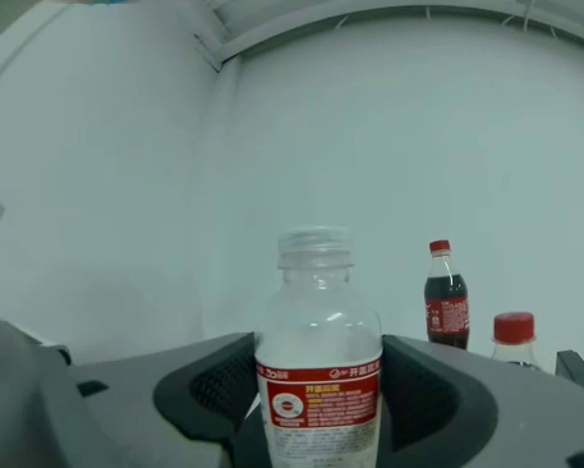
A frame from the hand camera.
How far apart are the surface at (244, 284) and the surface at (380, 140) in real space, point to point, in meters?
0.770 m
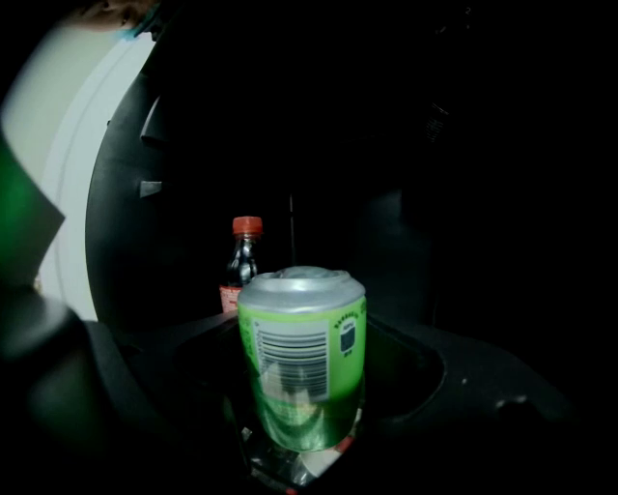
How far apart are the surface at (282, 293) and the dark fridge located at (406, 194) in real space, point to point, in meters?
0.259 m
